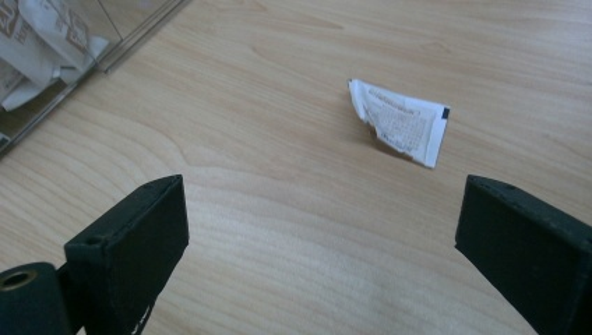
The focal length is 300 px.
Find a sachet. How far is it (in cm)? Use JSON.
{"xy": [401, 122], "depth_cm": 18.6}
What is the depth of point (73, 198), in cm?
18.0
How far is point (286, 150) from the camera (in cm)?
18.9
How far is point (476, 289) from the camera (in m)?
0.142
